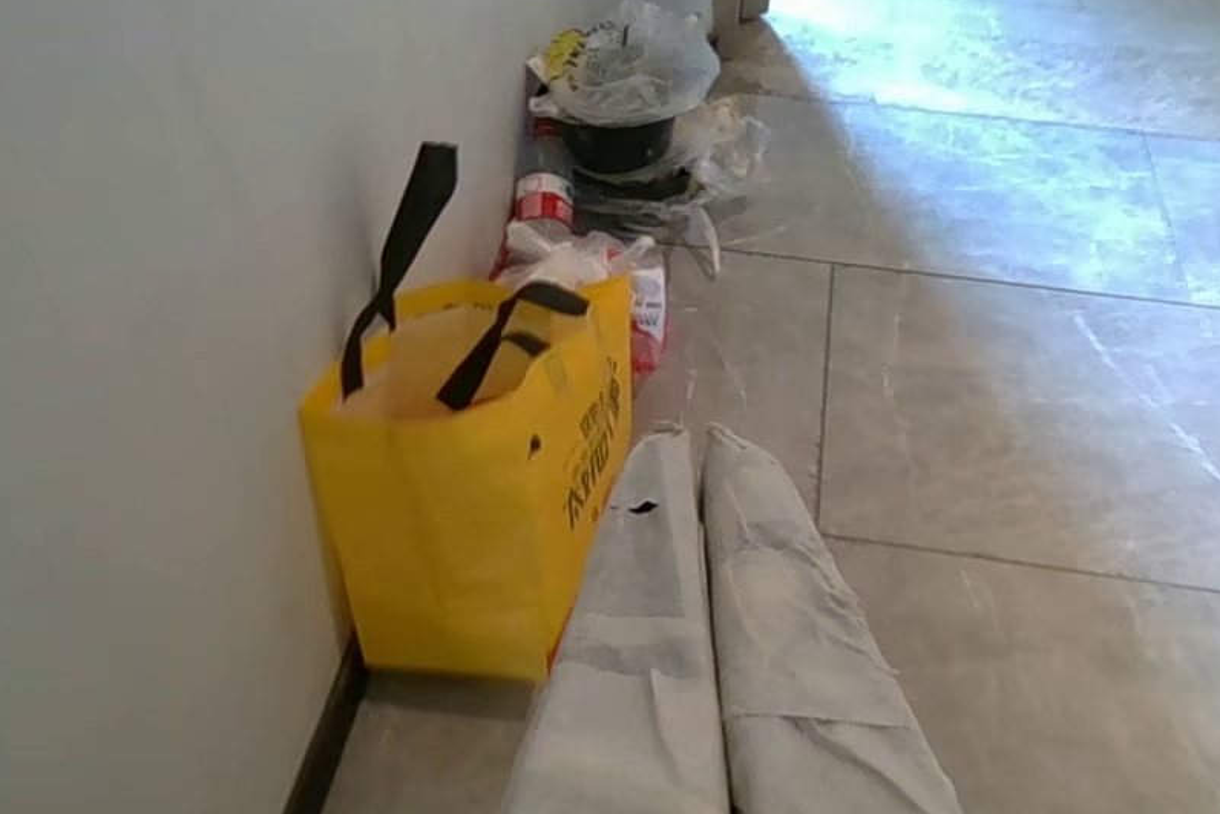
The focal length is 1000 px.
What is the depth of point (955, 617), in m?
0.886
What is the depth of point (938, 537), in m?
0.940
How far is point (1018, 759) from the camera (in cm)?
80.0
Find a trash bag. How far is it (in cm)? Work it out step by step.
Position in the image: (630, 69)
Opposite edges: (550, 100), (706, 35)
Size in the image = √((706 - 550)² + (100 - 35)²) = 169 px
Physical size ≈ 20.0 cm
Distance from the camera = focal length · physical size / size in the image = 1000 · 20.0 / 169 = 118.3 cm
